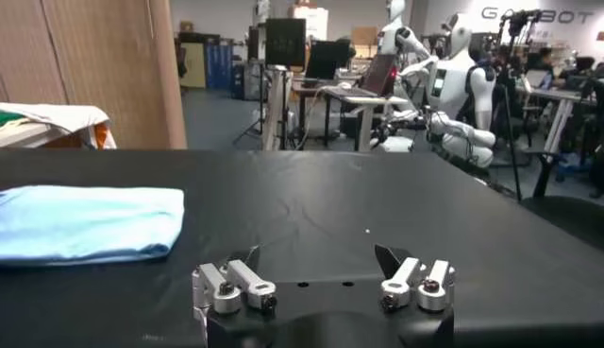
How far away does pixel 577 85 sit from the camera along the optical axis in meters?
3.182

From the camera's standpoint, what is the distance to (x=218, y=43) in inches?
241.32

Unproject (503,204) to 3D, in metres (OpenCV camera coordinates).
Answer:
(0.364, 0.046, 0.562)

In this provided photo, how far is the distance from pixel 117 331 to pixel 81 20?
1937 millimetres

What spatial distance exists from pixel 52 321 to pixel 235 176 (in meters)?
0.383

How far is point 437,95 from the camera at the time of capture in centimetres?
187.1

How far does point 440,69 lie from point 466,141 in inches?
18.05

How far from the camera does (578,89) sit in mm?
3079

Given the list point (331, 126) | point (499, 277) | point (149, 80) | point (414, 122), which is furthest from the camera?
point (331, 126)

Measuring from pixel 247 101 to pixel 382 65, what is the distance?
4249 millimetres

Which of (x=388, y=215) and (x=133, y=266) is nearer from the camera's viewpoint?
(x=133, y=266)

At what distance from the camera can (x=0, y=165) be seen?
64.0 cm

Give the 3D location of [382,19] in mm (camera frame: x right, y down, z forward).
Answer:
(1630, -3297, 6373)

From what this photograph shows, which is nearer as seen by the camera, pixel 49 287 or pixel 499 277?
pixel 49 287

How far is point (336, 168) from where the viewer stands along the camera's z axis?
698 millimetres

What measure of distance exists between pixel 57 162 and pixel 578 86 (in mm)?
4272

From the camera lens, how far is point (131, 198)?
471mm

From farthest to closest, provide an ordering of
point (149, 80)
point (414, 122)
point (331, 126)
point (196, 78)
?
1. point (196, 78)
2. point (331, 126)
3. point (149, 80)
4. point (414, 122)

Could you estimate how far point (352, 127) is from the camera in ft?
13.264

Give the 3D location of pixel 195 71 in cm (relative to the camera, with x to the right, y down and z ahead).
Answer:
(-221.7, -221.3, 634.8)

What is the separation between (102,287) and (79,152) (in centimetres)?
52.5

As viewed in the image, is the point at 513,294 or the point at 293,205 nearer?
the point at 513,294

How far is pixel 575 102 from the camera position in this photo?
2.932 meters
